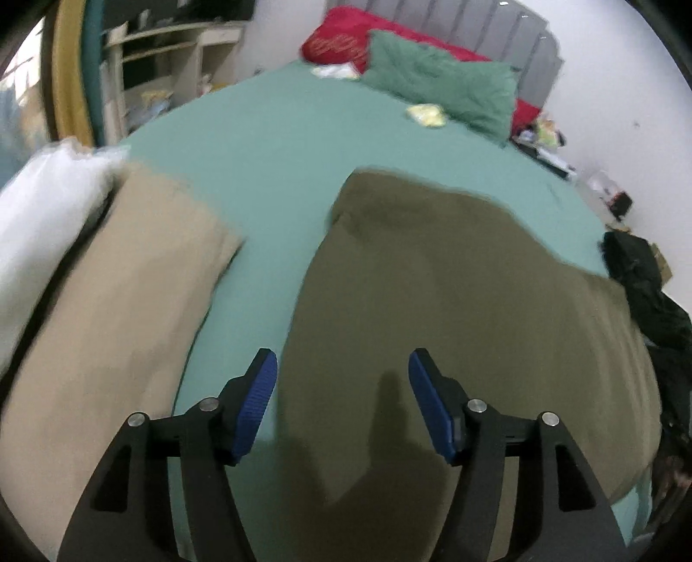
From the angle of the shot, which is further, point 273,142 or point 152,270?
point 273,142

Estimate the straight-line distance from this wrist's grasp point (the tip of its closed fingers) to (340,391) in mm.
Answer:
33

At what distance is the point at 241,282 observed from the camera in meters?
0.207

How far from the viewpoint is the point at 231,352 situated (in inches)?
6.79

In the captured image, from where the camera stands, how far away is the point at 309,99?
22.04 inches

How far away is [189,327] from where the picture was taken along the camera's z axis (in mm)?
157

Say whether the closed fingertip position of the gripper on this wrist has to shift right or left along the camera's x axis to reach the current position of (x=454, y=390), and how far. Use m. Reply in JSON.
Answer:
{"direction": "right", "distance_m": 0.037}

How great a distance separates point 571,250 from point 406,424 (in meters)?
0.562

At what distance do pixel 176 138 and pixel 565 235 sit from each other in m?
0.820

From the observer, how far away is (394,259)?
0.681 feet

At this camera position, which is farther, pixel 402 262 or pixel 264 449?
pixel 402 262

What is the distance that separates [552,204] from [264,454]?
834 millimetres

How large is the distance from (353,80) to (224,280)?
110.4 centimetres

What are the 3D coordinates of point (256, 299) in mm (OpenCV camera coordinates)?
(-68, 13, 202)

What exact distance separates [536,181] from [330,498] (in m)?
0.945

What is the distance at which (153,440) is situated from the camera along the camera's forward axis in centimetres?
5.1

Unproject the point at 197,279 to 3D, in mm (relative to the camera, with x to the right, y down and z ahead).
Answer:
(-102, -3, 167)

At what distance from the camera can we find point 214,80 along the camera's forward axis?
121.9 cm

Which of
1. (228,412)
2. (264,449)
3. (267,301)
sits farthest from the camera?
(267,301)

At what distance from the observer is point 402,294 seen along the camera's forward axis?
7.44 inches

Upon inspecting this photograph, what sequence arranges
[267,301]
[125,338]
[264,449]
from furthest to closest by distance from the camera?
[267,301], [264,449], [125,338]

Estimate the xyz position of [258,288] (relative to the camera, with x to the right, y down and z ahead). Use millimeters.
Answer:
(-68, 5, 208)

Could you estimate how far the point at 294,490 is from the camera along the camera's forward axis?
115 mm

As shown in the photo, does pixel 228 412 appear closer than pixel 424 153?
Yes

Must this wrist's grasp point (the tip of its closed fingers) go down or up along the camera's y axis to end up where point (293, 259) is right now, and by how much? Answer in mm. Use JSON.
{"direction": "up", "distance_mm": 56}

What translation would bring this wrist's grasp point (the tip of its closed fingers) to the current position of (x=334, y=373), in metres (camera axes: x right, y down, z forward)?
(-0.005, 0.019, 0.023)

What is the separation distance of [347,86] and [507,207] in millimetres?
731
